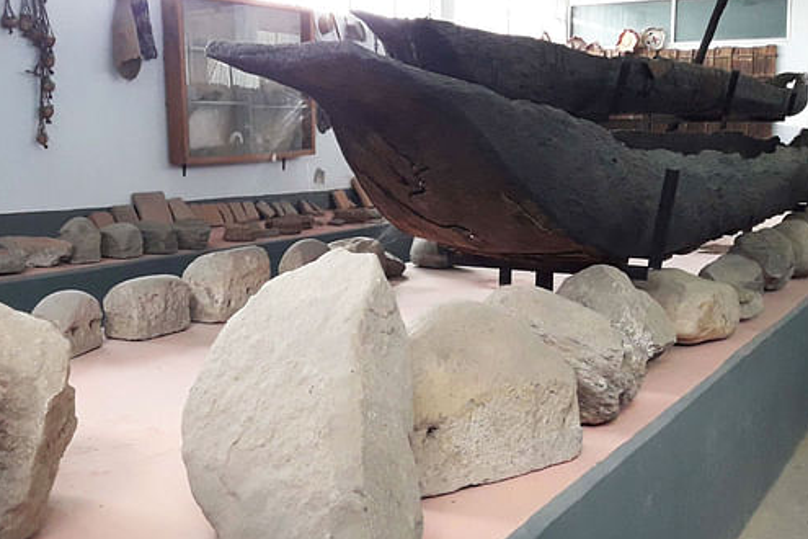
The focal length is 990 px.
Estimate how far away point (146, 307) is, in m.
3.846
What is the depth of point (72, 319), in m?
3.520
